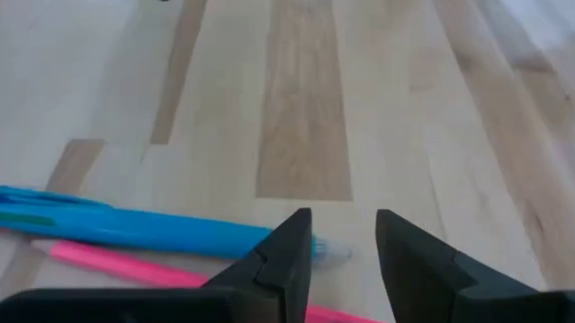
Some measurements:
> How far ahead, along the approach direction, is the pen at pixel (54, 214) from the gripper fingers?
0.4 in.
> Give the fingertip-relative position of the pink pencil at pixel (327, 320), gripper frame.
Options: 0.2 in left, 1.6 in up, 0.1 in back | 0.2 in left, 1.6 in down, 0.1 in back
0.2 in left, 1.6 in down, 0.1 in back
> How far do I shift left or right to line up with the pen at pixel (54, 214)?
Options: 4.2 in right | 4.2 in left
4.2 in left
